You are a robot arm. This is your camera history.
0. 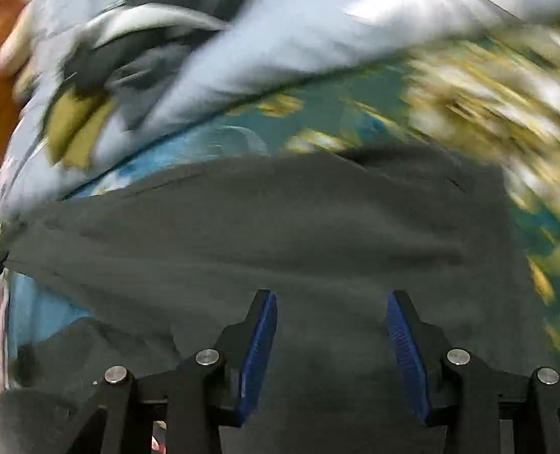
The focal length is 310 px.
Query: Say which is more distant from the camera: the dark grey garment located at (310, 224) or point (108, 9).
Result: My answer is point (108, 9).
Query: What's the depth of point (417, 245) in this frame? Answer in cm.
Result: That's 18.4 centimeters.
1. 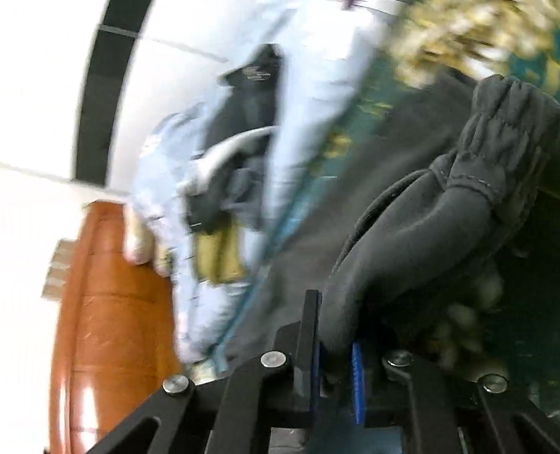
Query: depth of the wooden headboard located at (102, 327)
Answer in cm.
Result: 118.3 centimeters from the camera.
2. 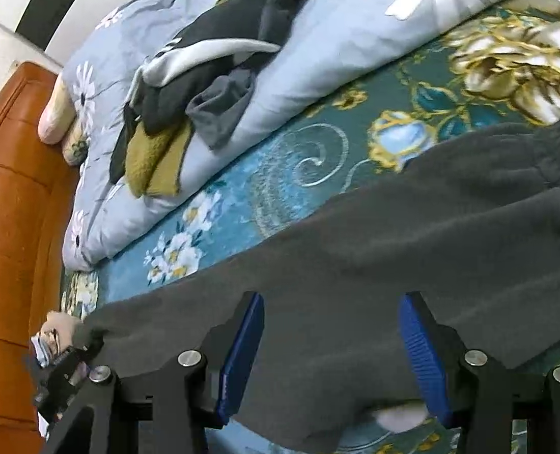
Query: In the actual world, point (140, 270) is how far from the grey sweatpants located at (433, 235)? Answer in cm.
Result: 54.3 centimeters or so.
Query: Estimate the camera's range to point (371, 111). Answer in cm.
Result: Roughly 32.9 centimeters from the viewpoint.
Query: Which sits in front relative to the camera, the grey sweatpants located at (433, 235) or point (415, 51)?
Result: I'd say the grey sweatpants located at (433, 235).
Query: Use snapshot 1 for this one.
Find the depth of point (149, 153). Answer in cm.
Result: Around 122.9 centimeters.
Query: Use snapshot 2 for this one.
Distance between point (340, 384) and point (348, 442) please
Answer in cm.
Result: I'd say 8.0 centimeters.
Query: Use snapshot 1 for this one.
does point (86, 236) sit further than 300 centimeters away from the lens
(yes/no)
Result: No
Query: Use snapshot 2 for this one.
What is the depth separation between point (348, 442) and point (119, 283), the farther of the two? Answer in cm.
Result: Depth difference is 39.4 centimeters.
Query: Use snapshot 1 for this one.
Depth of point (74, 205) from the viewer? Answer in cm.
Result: The camera is 174.5 centimeters from point (74, 205).
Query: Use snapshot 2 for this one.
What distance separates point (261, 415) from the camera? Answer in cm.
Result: Its depth is about 24.1 centimeters.
